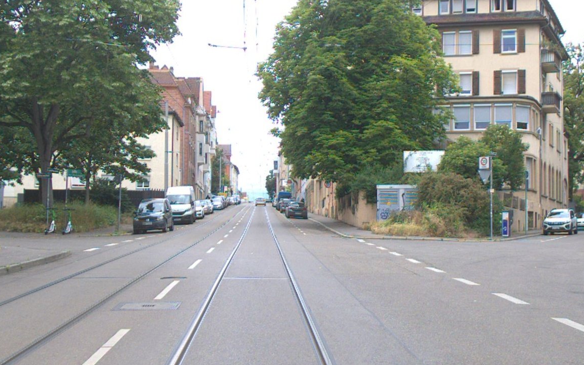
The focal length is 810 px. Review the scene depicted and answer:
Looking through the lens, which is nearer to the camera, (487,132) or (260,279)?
(260,279)

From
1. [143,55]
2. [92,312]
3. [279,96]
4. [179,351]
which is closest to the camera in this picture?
[179,351]

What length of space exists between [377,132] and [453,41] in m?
20.7

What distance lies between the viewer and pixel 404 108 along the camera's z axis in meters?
52.4

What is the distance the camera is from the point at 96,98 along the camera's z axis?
42.9 m

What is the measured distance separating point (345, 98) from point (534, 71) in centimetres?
2172

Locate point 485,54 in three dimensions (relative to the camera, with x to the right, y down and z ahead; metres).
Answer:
(15.88, -10.00, 67.02)

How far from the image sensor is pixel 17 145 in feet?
167

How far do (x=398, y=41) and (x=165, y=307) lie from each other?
4446 centimetres

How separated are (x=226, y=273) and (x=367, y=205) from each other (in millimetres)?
31618

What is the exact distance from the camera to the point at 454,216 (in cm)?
4121

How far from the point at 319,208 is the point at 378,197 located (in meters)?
33.3

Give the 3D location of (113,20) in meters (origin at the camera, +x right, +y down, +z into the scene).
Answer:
(-8.58, -7.40, 39.21)

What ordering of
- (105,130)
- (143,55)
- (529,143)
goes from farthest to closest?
(529,143) > (105,130) > (143,55)

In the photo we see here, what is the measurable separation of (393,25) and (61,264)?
3682 cm

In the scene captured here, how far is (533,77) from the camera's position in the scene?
2602 inches

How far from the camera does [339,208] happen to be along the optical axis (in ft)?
202

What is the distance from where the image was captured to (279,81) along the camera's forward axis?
57314 millimetres

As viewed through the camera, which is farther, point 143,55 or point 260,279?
point 143,55

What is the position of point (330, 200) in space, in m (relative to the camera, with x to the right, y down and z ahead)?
(3.23, 1.45, 69.15)

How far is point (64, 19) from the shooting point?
34.5 meters

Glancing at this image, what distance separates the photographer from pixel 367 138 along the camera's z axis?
5113cm

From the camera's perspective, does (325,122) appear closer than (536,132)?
Yes
